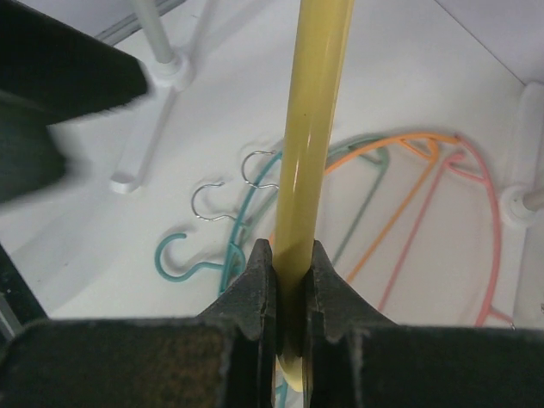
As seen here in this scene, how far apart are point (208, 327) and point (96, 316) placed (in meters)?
0.490

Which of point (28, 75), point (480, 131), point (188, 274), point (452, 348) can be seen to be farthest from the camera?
point (480, 131)

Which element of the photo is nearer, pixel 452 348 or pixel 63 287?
pixel 452 348

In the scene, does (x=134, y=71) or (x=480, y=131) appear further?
(x=480, y=131)

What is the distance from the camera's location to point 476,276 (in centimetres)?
45.6

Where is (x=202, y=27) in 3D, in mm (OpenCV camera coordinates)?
(-102, -262, 556)

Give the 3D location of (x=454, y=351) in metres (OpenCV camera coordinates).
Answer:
(0.016, 0.013, 0.031)

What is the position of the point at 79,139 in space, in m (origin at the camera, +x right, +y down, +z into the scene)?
(-0.260, -0.088, 0.519)

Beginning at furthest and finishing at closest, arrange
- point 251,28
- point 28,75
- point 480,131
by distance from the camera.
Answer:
point 251,28 > point 480,131 > point 28,75

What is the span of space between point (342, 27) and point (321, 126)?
0.023m

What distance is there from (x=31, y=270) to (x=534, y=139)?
0.680 metres

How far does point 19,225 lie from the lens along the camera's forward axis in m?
0.493

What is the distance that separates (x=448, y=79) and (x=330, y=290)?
54.0 cm

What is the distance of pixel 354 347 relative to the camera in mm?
32

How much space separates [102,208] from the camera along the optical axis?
49.3 cm

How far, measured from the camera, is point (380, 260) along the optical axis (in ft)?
1.525

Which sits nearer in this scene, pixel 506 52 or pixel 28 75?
pixel 28 75

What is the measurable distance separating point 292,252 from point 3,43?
104 millimetres

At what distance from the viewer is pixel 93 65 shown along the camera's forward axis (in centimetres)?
11.9

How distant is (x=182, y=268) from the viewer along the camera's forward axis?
1.546 feet

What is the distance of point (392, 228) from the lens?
1.557 feet

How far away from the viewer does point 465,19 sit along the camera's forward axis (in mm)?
538

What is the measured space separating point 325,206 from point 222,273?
0.156 m
